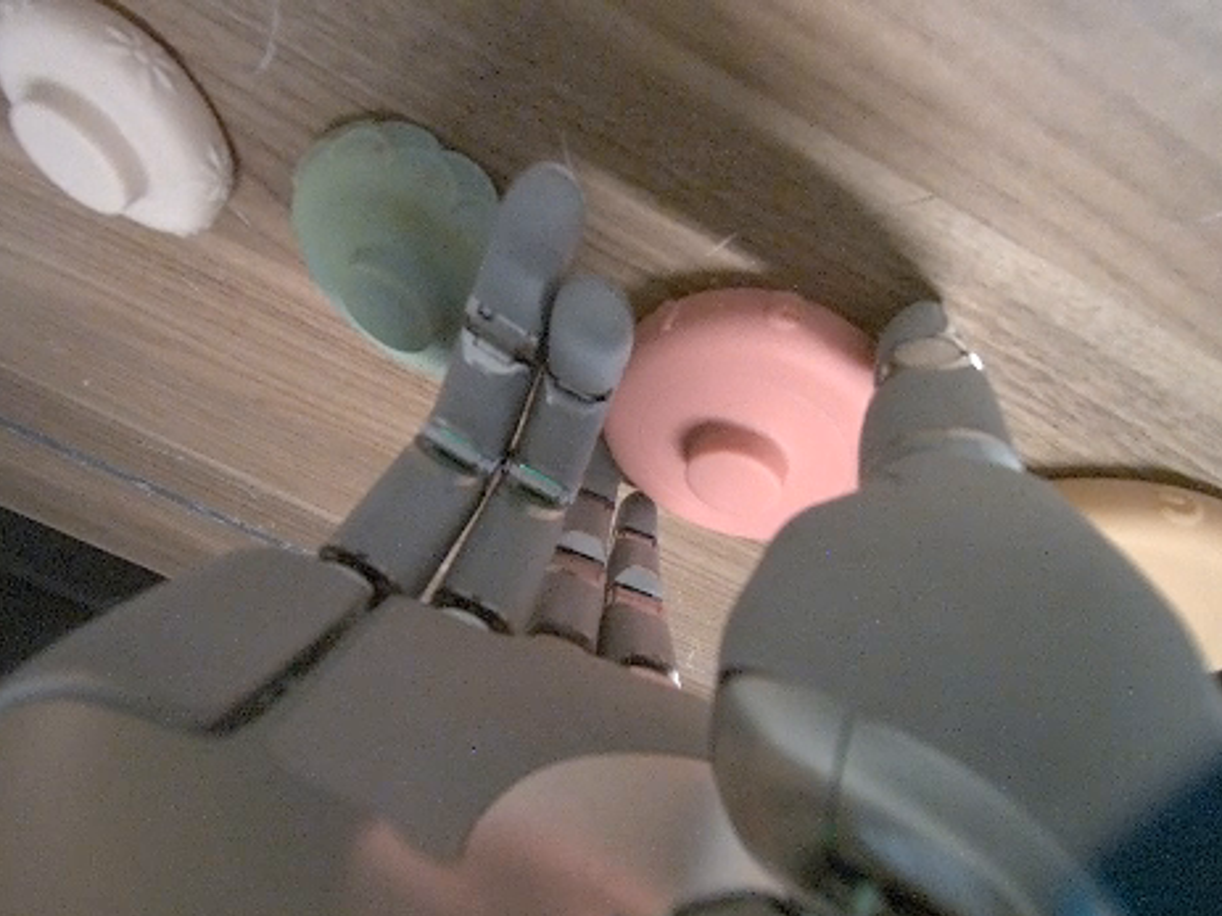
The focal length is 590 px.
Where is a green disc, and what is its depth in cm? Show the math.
Pixel: (389, 244)
Endpoints: (349, 320), (424, 128)
Size in pixels = sqrt((424 - 349)^2 + (320 - 128)^2) = 206 px
Actual size: about 4.6 cm
Distance = focal length * actual size / size in pixels = 590 * 4.6 / 206 = 13.2 cm
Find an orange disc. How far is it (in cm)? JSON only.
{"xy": [1199, 571], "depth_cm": 14.4}
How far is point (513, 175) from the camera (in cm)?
13.8
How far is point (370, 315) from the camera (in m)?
0.149
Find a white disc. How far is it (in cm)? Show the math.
Pixel: (106, 112)
Endpoints: (44, 173), (167, 50)
Size in pixels = sqrt((167 - 44)^2 + (173 - 50)^2) = 174 px
Actual size: about 4.2 cm
Distance = focal length * actual size / size in pixels = 590 * 4.2 / 174 = 14.2 cm
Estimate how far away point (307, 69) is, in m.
0.133
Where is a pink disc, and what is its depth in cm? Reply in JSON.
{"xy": [742, 410], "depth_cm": 13.4}
